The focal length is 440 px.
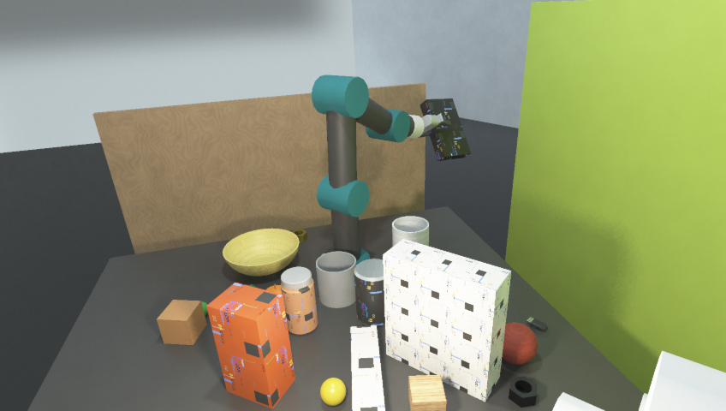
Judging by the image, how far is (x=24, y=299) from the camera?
2178mm

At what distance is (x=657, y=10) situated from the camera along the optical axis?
797 mm

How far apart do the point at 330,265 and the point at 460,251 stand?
334 millimetres

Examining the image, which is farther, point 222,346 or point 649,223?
point 649,223

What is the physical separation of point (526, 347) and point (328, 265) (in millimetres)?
422

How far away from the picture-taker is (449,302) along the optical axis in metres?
0.637

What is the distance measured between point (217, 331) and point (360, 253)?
1.410ft

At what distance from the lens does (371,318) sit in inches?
32.44

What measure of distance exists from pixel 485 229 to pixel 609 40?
1787 millimetres

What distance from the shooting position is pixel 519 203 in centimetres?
133.2

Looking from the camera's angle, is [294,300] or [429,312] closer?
[429,312]

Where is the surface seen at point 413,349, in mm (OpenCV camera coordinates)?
(84, 237, 720)

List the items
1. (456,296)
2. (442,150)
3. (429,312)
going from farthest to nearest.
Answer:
(442,150) > (429,312) > (456,296)

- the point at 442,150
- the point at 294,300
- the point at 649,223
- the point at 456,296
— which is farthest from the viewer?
the point at 442,150

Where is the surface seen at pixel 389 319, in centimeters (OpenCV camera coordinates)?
(4.3, 19.0, 72.9)

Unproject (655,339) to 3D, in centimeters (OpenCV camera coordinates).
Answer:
(60.4, 27.7, 90.6)

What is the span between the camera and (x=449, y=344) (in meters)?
0.668

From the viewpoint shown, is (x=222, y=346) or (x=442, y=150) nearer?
(x=222, y=346)

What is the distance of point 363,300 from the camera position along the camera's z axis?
2.670 feet

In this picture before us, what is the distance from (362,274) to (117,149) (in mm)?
856

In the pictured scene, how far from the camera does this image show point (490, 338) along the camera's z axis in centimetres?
61.7

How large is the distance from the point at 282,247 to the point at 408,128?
434 millimetres

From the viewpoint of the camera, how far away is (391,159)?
144.4 centimetres
